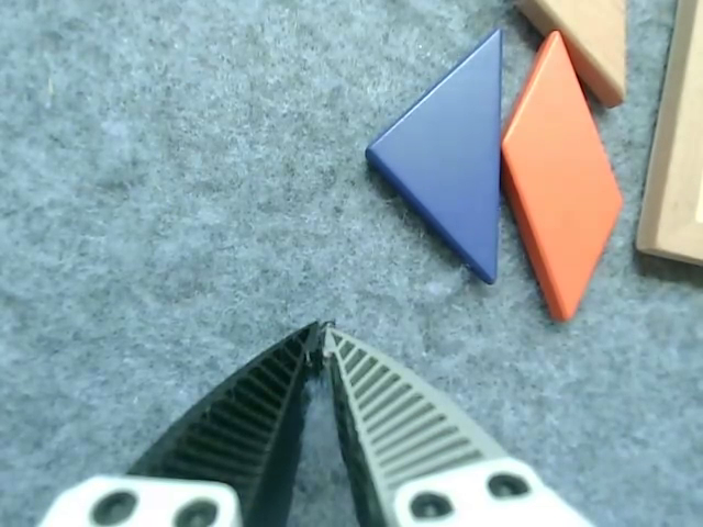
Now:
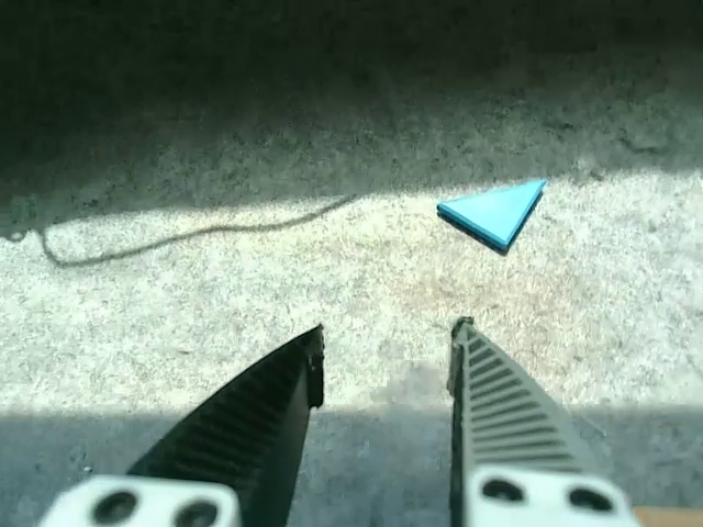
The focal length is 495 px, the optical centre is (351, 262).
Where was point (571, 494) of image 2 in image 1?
on the gripper
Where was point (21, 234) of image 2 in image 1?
out of view
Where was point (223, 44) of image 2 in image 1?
out of view
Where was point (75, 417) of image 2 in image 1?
out of view
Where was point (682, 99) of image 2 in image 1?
out of view
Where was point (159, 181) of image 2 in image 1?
out of view
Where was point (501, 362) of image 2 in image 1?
on the gripper
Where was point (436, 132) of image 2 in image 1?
out of view
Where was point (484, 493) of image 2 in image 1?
on the gripper
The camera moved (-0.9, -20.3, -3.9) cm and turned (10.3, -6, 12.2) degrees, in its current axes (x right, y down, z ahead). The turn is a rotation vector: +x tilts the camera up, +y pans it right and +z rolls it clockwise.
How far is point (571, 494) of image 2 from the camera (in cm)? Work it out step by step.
Match in image 1: it moves with the camera, so can't triangulate
Estimated depth: about 7.4 cm
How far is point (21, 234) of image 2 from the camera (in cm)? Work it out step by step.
Match in image 1: out of view, so can't triangulate
Estimated depth: about 23.8 cm
